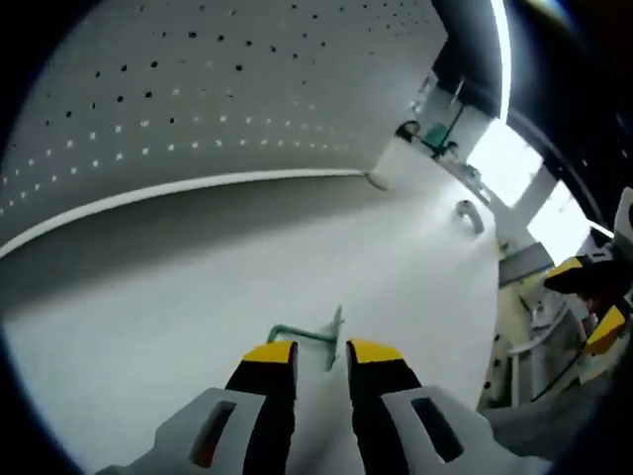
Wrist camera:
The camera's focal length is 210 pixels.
**Depth of the spot at (x=255, y=160) from the viewer? No need to be exact. Use a full sentence.**
The camera is separated from the spot at (x=255, y=160) by 0.22 m.

**Estimate the distance between the camera and the spot at (x=198, y=356). No need to be exact. Use a full sentence.**
From the viewpoint of this photo, the spot at (x=198, y=356) is 0.09 m away.

**Work out how far the spot at (x=485, y=142) is from the camera's viewpoint. No need to be exact. Use a full sentence.**
The camera sees the spot at (x=485, y=142) at a depth of 3.22 m.

**The spot at (x=331, y=147) and the spot at (x=255, y=190): which is further from the camera? Use a full sentence.**
In terms of distance to the camera, between the spot at (x=331, y=147) and the spot at (x=255, y=190) the larger belongs to the spot at (x=331, y=147).

**What's the spatial distance between the spot at (x=309, y=322) and the spot at (x=331, y=147)? No need to be exact. Use a full sentence.**
From the spot at (x=309, y=322) to the spot at (x=331, y=147) it is 0.24 m.

**Estimate, in the real 3D scene, the distance from the spot at (x=255, y=190) to the spot at (x=176, y=239). No need to be exact. Use a full sentence.**
From the spot at (x=255, y=190) to the spot at (x=176, y=239) it is 0.11 m.

